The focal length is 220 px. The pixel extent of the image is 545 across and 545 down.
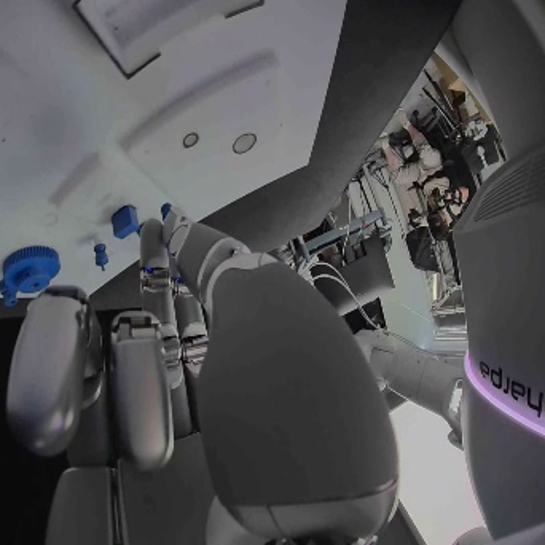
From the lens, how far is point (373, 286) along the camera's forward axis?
1474 millimetres

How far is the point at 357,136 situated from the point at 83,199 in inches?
12.90

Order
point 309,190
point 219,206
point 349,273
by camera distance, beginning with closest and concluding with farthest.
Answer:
point 219,206 < point 309,190 < point 349,273

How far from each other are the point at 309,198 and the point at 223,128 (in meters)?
0.30

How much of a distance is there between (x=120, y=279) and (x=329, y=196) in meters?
0.45

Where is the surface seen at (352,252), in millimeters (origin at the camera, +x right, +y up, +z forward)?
(573, 120, 1502)

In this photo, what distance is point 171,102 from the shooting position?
0.369 ft

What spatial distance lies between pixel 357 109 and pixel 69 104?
26.7 cm

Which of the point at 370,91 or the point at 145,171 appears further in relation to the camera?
the point at 370,91

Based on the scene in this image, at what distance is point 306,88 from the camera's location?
162mm

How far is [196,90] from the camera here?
0.373ft

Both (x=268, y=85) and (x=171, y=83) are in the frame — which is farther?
(x=268, y=85)

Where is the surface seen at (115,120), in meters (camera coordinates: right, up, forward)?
(-0.090, 0.079, 0.097)

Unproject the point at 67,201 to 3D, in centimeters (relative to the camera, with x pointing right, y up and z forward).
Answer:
(-15.2, 5.1, 11.2)

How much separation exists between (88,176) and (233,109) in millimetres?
112

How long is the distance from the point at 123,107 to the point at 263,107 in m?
0.10

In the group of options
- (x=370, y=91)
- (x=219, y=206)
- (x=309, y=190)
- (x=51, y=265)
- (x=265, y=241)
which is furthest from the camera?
(x=265, y=241)

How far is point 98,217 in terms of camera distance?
14.5 cm

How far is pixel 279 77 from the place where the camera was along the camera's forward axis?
0.453 ft

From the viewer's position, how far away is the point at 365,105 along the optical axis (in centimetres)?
22.3

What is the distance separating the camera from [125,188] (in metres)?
0.14

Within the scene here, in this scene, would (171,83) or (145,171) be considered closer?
(171,83)

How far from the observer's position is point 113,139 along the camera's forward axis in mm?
106
